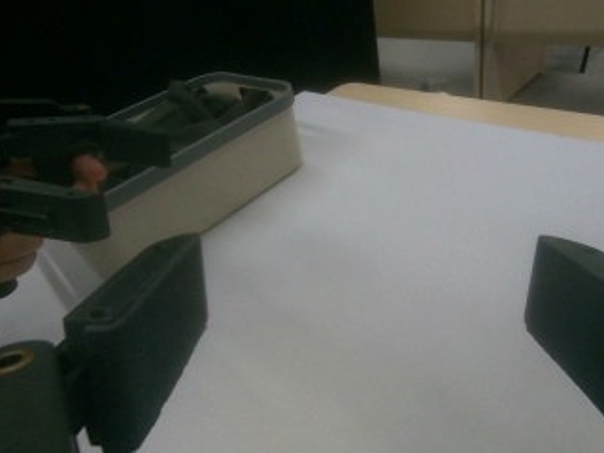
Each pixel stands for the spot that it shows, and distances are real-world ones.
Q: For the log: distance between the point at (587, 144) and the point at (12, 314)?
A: Approximately 57.0 cm.
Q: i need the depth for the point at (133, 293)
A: Approximately 7.2 cm.
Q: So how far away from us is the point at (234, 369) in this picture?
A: Approximately 28.5 cm.
